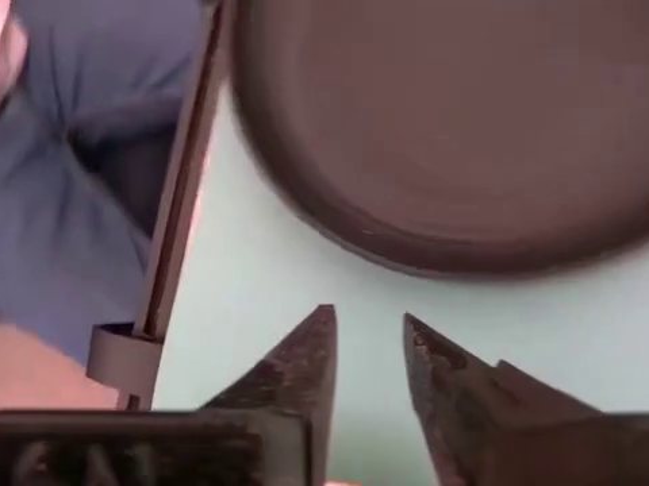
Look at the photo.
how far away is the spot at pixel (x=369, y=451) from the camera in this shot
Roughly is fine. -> From the viewpoint of this photo, the spot at pixel (x=369, y=451) is 17 cm away.
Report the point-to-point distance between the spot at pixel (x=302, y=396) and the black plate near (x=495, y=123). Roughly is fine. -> From the spot at pixel (x=302, y=396) to the black plate near (x=495, y=123) it is 14 cm.
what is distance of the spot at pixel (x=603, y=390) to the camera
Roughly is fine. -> The camera is separated from the spot at pixel (x=603, y=390) by 15 cm.
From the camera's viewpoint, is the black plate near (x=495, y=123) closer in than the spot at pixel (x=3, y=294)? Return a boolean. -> True
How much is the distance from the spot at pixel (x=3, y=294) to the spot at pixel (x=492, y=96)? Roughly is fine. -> Straight-line distance, the spot at pixel (x=3, y=294) to the spot at pixel (x=492, y=96): 54 cm.
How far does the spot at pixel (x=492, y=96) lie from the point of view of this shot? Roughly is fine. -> Along the camera's viewing axis, the spot at pixel (x=492, y=96) is 17 cm out.
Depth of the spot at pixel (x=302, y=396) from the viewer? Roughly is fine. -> As far as I can tell, the spot at pixel (x=302, y=396) is 6 cm from the camera.
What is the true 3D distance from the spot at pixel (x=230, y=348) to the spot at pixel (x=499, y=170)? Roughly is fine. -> Straight-line distance, the spot at pixel (x=230, y=348) to the spot at pixel (x=499, y=170): 13 cm.
